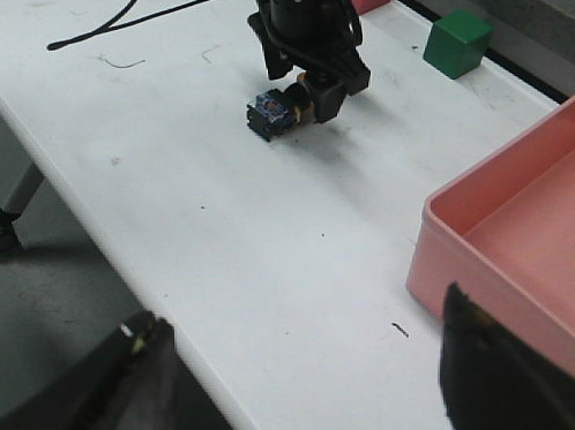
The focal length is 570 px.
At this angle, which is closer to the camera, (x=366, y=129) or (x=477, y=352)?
(x=477, y=352)

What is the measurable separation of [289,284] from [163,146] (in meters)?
0.185

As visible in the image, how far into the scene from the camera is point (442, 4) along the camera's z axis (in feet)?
2.236

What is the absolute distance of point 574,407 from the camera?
0.246 ft

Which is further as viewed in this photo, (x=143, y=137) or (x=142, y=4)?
(x=142, y=4)

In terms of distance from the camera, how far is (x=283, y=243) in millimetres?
484

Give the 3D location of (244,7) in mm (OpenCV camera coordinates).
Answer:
(-53, -254, 689)

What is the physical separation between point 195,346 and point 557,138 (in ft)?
1.176

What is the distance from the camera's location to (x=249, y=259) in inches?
18.55

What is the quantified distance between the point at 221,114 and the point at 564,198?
1.111 feet

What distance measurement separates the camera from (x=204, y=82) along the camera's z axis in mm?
597

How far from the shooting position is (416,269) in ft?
1.425

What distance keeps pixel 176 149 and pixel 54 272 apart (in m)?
0.861

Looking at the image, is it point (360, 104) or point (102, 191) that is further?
point (360, 104)

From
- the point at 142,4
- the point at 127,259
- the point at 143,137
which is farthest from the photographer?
the point at 142,4

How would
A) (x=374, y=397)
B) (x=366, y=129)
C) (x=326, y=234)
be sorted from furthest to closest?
(x=366, y=129)
(x=326, y=234)
(x=374, y=397)

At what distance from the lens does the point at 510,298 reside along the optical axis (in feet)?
1.185

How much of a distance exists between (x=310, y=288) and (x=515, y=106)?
330 millimetres

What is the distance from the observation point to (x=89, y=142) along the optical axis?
531mm

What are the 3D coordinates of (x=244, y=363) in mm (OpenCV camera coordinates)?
(-31, 108, 417)

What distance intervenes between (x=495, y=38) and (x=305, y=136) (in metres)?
0.267

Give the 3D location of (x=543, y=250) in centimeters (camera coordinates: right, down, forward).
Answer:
(22.1, 3.1, 49.4)

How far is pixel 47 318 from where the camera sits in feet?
3.959
